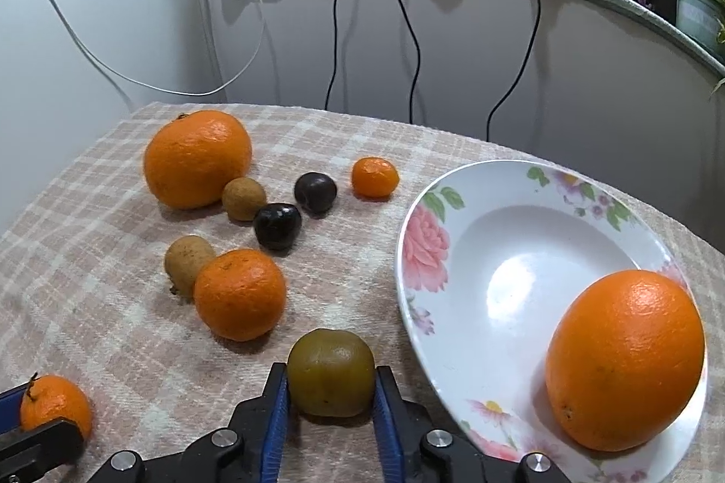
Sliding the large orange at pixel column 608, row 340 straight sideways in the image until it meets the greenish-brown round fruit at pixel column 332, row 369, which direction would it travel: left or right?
left
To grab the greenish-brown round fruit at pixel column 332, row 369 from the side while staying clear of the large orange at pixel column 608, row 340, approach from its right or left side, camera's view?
left
